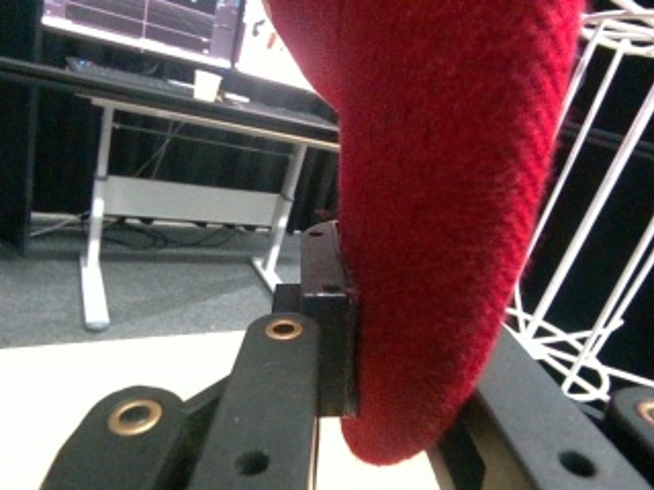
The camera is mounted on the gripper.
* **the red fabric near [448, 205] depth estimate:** 6 cm.
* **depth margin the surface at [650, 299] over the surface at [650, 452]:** 111 cm.
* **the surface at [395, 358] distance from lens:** 7 cm.
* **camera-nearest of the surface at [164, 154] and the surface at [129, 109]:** The surface at [129, 109].
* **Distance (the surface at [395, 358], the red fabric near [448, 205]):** 3 cm.
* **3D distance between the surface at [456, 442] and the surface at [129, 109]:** 115 cm.
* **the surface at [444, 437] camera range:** 7 cm.
